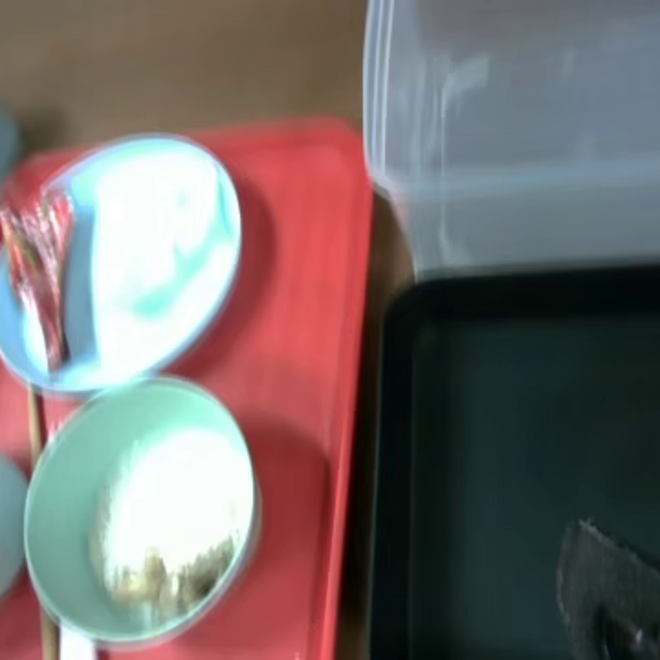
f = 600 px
Measure the gap from the fingertips to the red wrapper.
About 383 millimetres.

How far apart are the jaw tips and the black tray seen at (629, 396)?
About 234 millimetres.

